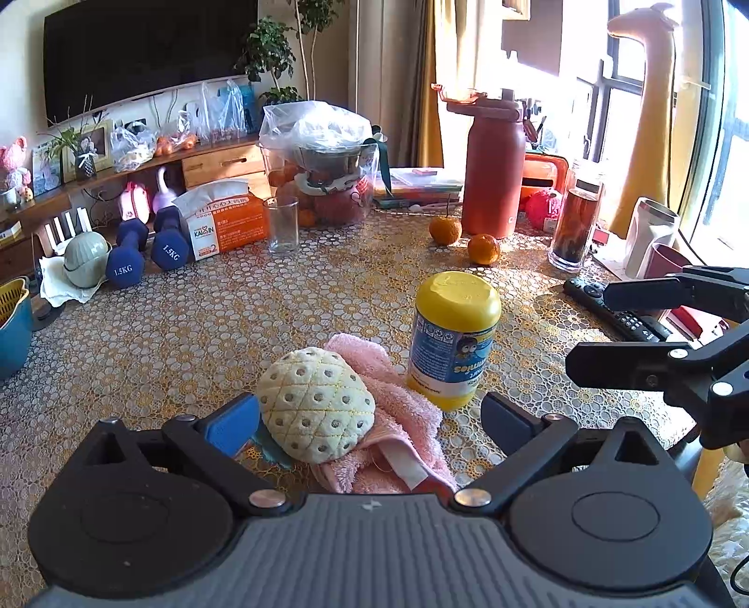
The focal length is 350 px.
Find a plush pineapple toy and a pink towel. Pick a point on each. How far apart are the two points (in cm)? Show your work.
Plush pineapple toy: pixel (316, 404), depth ≈ 20.2 cm
Pink towel: pixel (399, 457), depth ≈ 20.2 cm
Difference across the image ≈ 6.0 cm
Depth difference = 20.2 − 20.2 = 0.0 cm
Straight-line distance = √(difference across the image² + depth difference²) = √(6.0² + 0.0²) = 6.0 cm
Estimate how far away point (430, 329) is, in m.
0.235
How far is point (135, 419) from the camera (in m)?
0.259
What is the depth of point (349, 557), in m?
0.046
